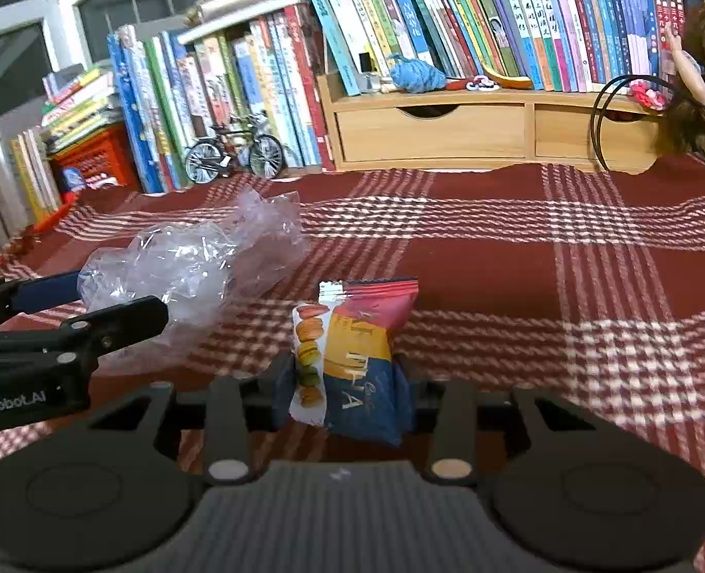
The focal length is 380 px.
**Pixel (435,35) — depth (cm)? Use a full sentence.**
Pixel (435,35) sits 40.3 cm from the camera.

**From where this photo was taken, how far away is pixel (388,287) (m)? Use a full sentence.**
Along the camera's viewing axis, pixel (388,287) is 0.154 m out.

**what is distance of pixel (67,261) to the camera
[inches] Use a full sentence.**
Looking through the camera, pixel (67,261) is about 15.9 in away.

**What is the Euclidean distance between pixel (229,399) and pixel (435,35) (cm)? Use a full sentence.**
distance from pixel (229,399) to pixel (435,35) is roughly 48.9 cm

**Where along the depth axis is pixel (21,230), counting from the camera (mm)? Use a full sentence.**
Pixel (21,230) lies at roughly 441 mm from the camera.

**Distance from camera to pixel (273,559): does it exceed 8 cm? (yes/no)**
No.

